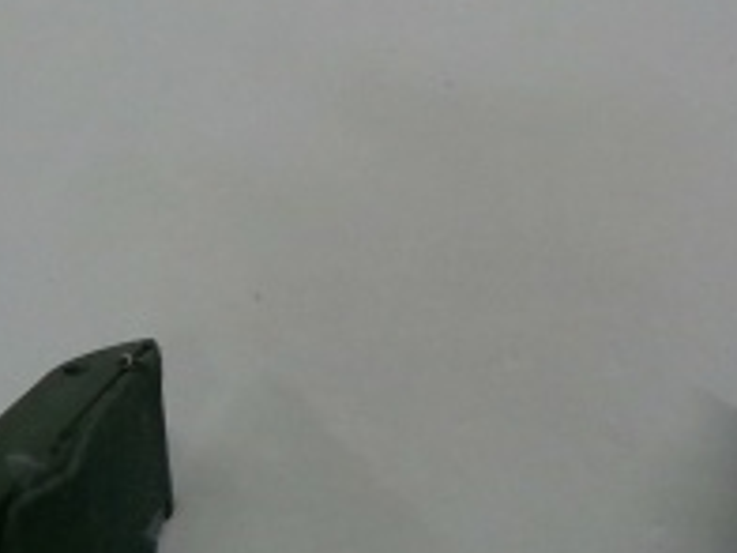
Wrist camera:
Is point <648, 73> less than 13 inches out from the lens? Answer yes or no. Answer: yes
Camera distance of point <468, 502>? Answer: 4.9 inches
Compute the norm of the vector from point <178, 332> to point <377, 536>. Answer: 1.9 inches
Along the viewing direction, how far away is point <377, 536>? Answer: 4.8 inches
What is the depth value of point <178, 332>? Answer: 5.5 inches
